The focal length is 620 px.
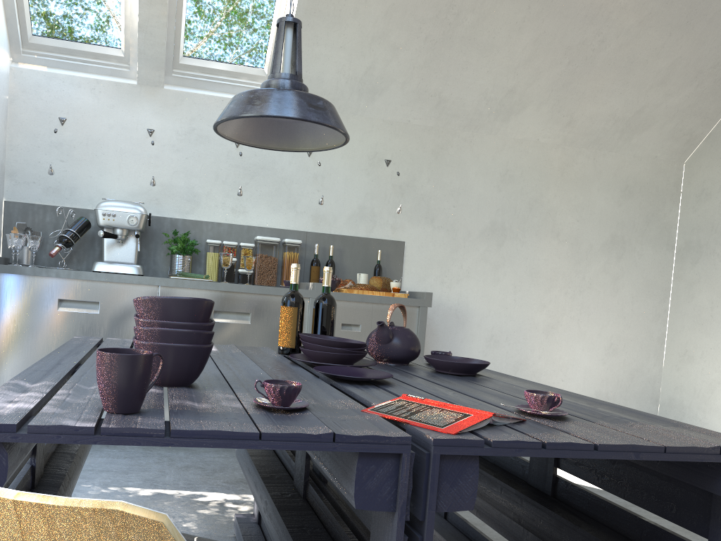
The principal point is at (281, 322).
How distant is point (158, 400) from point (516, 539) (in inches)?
59.0

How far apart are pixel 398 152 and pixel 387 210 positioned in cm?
44

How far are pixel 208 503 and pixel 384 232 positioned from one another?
2.58m

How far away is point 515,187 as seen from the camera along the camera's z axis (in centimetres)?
484

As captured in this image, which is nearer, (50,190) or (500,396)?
(500,396)

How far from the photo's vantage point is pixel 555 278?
4960 mm

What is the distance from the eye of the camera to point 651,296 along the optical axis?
5.15 m

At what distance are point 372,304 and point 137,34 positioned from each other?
234 centimetres

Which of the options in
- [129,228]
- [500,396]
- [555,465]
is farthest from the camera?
[129,228]

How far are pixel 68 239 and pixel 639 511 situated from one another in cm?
364

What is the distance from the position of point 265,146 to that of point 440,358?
986 millimetres

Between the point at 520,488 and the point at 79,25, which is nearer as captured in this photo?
the point at 520,488

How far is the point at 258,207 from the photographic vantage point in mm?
4450

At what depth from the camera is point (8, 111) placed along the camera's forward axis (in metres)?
4.08

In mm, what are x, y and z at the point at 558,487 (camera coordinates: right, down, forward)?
(855, 518, 1937)

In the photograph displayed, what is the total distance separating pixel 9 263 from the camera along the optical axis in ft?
12.9

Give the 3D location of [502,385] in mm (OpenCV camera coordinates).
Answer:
(687, 198, 1947)

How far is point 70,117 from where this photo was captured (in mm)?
4157

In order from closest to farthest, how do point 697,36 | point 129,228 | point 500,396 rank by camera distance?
point 500,396 → point 129,228 → point 697,36

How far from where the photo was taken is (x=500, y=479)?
211cm

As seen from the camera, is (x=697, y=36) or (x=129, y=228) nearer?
(x=129, y=228)

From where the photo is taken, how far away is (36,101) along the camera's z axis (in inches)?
162

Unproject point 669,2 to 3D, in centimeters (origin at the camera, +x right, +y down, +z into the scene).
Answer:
(257, -211, 406)
